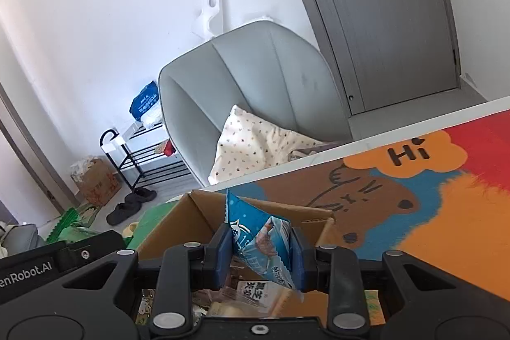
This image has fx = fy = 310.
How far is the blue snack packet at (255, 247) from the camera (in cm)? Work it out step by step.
Actual span ≈ 2.4 cm
Edges: (247, 265), (272, 215)
Span in pixels = √((272 − 247)² + (265 − 215)²) = 56 px
Depth = focal length × actual span / span in pixels = 310 × 2.4 / 56 = 13.3 cm
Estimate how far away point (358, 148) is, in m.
0.414
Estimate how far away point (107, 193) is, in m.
2.249
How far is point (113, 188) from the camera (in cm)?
229.5
